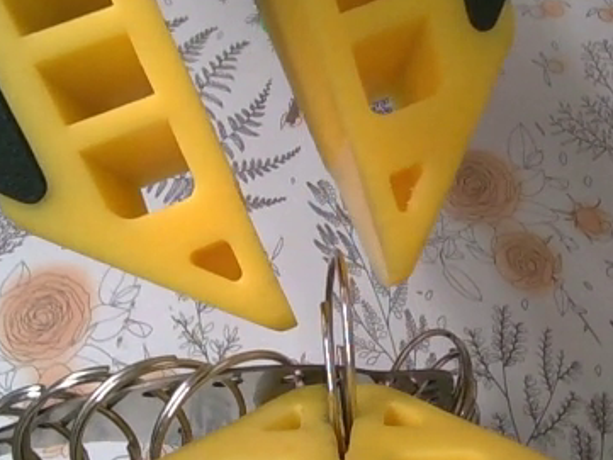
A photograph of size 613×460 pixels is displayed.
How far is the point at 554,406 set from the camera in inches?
10.25

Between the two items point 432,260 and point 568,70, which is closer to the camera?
point 432,260

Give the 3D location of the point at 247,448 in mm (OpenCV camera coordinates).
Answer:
(-6, 24, 76)

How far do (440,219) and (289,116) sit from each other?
89 millimetres

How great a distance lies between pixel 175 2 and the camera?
355 mm

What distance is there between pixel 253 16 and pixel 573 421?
248 mm

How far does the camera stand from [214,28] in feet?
1.138

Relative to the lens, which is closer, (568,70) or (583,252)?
(583,252)

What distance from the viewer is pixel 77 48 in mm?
74

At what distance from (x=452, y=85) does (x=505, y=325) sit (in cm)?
21.0

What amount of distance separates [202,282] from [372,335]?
197 mm

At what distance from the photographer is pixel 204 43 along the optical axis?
0.342m

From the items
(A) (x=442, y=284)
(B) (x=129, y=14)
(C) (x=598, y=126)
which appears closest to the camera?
(B) (x=129, y=14)

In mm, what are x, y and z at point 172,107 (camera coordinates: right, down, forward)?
(-16, -14, 77)

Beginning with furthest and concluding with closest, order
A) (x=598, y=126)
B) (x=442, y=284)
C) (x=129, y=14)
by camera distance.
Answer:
(x=598, y=126)
(x=442, y=284)
(x=129, y=14)

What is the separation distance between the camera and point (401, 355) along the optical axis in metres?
0.261

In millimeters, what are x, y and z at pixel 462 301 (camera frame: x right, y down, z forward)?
(66, 30, 280)

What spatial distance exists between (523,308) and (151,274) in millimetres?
226

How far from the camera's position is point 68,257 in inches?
11.38

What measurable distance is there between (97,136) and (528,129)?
0.914ft

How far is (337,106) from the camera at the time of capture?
0.268 ft

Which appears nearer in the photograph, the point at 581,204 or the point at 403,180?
the point at 403,180

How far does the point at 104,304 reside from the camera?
280 mm
